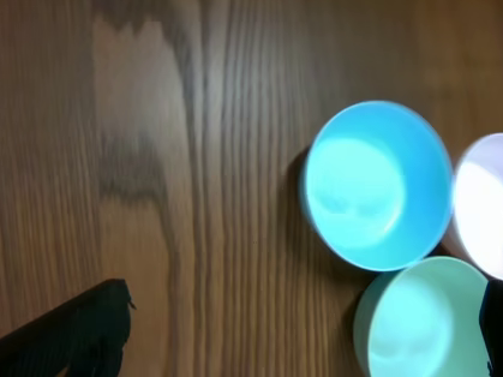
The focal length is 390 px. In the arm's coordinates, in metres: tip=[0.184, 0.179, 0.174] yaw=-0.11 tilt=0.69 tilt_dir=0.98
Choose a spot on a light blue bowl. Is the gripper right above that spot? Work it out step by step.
Light blue bowl: pixel (377, 166)
Going straight down, the gripper lands at: (209, 245)
Error right in the picture ~ 0.133 m
Error up in the picture ~ 0.062 m
Picture right, in the arm's axes = (cos(yaw), sin(yaw)) = (cos(-0.11), sin(-0.11)) = (0.994, -0.110)
Picture up, in the arm's axes = (-sin(yaw), cos(yaw)) = (0.110, 0.994)
Move = error right * picture right + error up * picture up = 0.133 * (0.994, -0.110) + 0.062 * (0.110, 0.994) = (0.139, 0.047) m
New position = tip + move = (0.184, 0.179) + (0.139, 0.047) = (0.323, 0.226) m
Length of the move = sqrt(0.139**2 + 0.047**2) = 0.147 m
Lined up (within 0.02 m)? 0.147 >= 0.02, so no
